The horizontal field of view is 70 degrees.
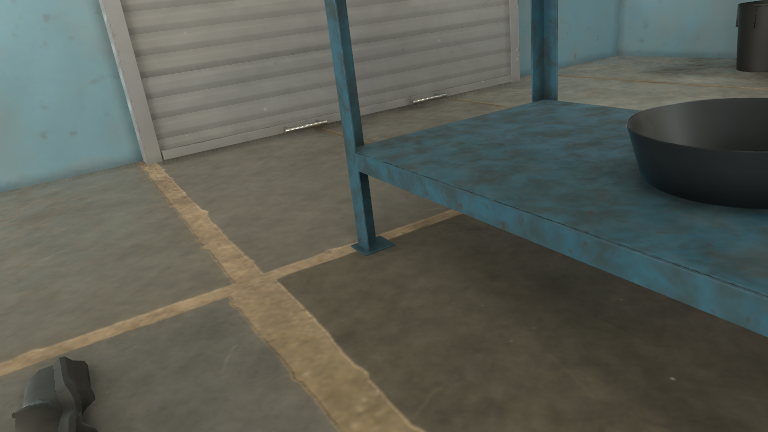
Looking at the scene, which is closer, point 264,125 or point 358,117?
point 358,117

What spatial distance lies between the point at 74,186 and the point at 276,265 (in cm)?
110.5

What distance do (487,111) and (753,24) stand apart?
3.805ft

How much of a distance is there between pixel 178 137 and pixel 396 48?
985mm

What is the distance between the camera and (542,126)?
1031 mm

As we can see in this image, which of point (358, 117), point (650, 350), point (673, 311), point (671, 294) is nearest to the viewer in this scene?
point (671, 294)

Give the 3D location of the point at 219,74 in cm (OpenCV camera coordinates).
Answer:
(-60.5, -52.0, 203.3)

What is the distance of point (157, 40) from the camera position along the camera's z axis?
190.6 cm

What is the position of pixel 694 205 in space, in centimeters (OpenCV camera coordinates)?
(34.8, -1.2, 62.0)

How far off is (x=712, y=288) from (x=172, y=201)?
1.38 m

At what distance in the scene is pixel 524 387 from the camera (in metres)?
0.67

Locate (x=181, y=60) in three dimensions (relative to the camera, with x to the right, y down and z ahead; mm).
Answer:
(-719, -552, 1962)

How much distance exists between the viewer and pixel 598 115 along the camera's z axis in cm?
106.2

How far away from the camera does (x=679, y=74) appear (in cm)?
245.5

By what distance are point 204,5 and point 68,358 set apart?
1.51 metres

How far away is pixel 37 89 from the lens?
5.972 ft

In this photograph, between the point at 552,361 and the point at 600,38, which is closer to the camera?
the point at 552,361

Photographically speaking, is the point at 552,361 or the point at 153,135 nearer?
the point at 552,361

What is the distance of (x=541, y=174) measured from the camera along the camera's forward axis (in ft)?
2.55

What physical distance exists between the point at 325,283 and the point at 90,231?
0.75 meters

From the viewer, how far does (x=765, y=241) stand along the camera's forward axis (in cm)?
52.4

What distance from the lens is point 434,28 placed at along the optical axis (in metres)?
2.47

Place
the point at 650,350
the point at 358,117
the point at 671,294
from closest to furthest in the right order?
1. the point at 671,294
2. the point at 650,350
3. the point at 358,117
